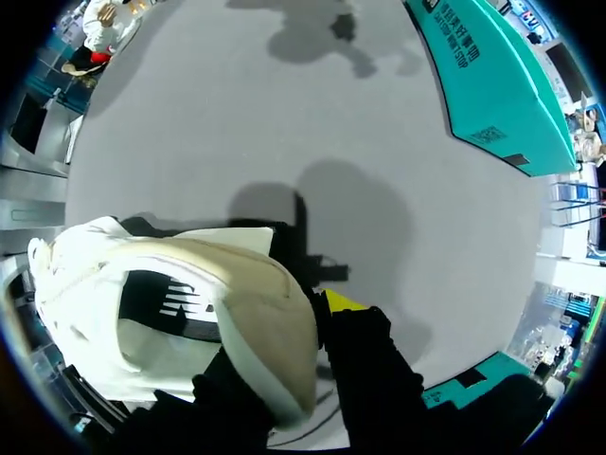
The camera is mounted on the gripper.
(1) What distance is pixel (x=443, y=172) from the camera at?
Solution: approx. 19.0 centimetres
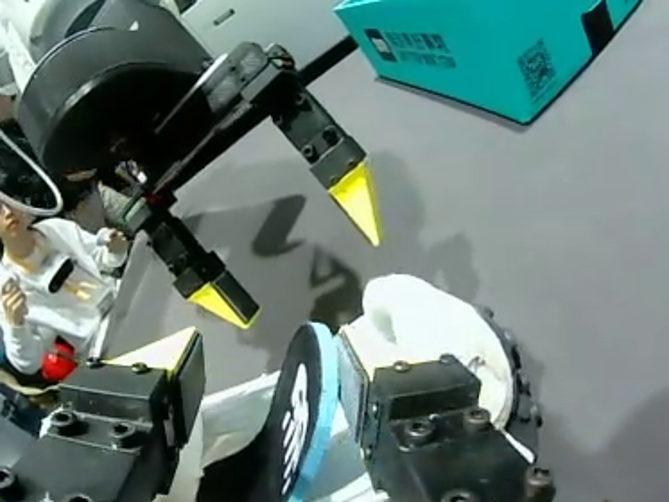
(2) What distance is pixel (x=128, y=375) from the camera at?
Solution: approx. 7.8 centimetres
